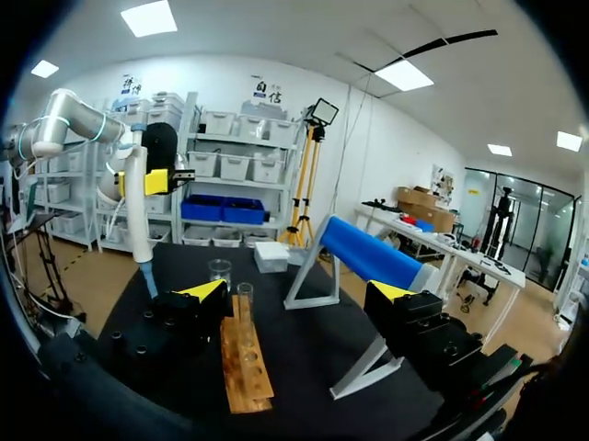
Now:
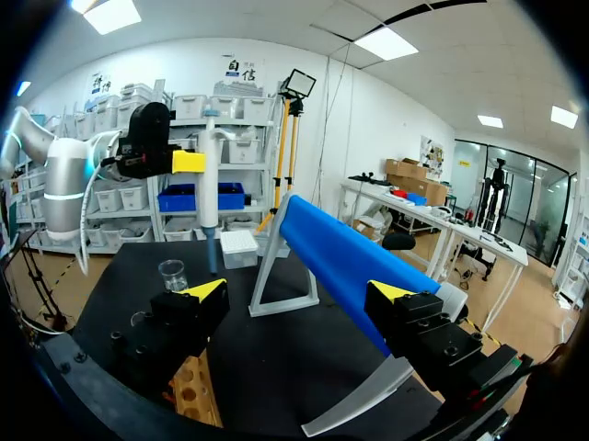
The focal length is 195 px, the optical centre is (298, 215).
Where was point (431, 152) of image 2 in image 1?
[441, 180]
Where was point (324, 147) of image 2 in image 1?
[341, 172]
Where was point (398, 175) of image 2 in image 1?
[409, 202]
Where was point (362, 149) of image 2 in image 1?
[376, 176]
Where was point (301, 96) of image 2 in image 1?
[324, 124]
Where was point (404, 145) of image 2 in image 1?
[416, 173]
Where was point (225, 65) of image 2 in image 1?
[253, 86]
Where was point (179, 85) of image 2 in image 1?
[207, 99]
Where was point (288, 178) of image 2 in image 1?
[306, 200]
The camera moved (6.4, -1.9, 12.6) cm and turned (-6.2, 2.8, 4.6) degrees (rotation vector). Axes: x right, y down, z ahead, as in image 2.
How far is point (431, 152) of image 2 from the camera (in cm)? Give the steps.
In image 1: (441, 180)
Lens distortion: too large to triangulate
Estimated depth ≈ 346.9 cm
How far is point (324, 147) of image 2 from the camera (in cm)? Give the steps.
In image 1: (341, 172)
Lens distortion: small
Corrected for the turn = (341, 172) rotated by (6.2, -2.8, -4.6) degrees = (328, 147)
Parallax in x = 328 − 324 = 4 px, too small to triangulate
Estimated depth ≈ 255.4 cm
